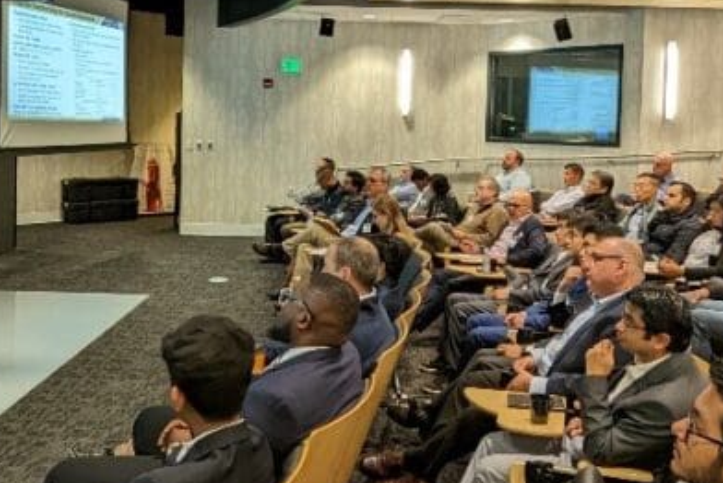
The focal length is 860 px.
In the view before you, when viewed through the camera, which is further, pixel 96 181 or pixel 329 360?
pixel 96 181

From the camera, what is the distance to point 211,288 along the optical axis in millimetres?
8374

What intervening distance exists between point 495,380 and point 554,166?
8.40 metres

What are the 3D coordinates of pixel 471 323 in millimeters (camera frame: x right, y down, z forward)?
(672, 489, 5363)

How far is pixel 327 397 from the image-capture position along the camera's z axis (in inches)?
104

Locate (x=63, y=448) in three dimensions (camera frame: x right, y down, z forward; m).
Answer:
(-1.41, 0.97, 4.22)

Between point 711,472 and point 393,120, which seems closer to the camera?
point 711,472

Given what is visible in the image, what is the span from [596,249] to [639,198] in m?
4.59

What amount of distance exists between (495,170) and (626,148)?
197 centimetres

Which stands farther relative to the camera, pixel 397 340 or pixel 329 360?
pixel 397 340

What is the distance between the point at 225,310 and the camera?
293 inches

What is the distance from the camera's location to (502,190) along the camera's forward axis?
10254mm

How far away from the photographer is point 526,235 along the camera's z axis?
269 inches

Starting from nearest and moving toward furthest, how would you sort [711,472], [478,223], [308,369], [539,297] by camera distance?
[711,472], [308,369], [539,297], [478,223]

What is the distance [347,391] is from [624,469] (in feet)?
2.77

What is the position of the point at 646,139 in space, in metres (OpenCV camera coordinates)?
(3.72, -1.35, 11.20)

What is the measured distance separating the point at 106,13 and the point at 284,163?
4007 mm

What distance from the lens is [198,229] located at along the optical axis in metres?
12.3

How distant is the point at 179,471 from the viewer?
1.86 metres

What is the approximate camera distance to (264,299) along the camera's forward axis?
7.90 meters

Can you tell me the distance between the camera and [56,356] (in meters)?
5.80

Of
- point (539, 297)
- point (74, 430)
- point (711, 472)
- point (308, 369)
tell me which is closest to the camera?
point (711, 472)

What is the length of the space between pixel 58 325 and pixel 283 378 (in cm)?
457
